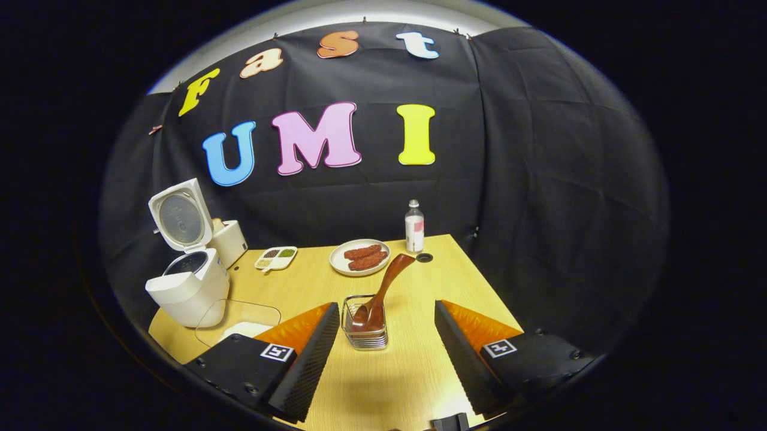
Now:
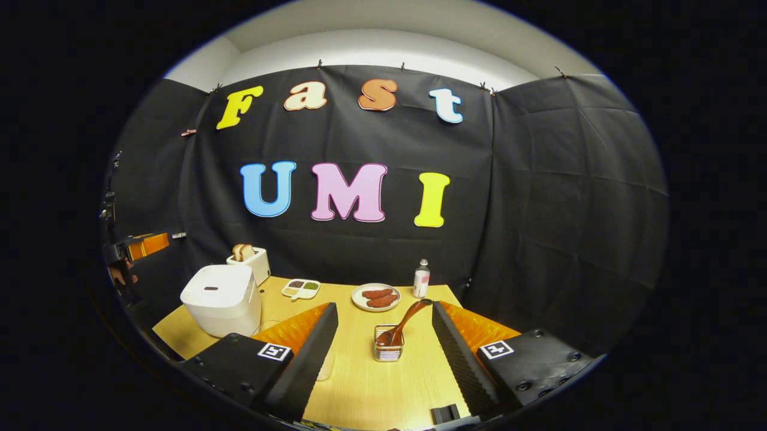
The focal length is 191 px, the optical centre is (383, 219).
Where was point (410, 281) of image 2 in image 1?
[402, 231]
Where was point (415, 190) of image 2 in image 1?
[394, 124]
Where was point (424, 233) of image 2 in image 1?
[413, 173]
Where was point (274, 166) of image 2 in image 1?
[234, 131]
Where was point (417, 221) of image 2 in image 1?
[402, 159]
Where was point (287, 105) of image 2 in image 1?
[243, 74]
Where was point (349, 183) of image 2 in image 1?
[314, 127]
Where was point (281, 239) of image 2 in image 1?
[252, 206]
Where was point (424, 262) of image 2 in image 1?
[414, 203]
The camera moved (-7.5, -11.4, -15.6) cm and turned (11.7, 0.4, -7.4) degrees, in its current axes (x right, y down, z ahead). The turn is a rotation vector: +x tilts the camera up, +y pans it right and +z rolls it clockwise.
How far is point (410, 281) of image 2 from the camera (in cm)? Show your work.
Match in image 1: (402, 231)
Lens distortion: too large to triangulate
Estimated depth ≈ 98.8 cm
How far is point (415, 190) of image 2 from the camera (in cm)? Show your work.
Match in image 1: (394, 124)
Lens distortion: too large to triangulate
Estimated depth ≈ 91.8 cm
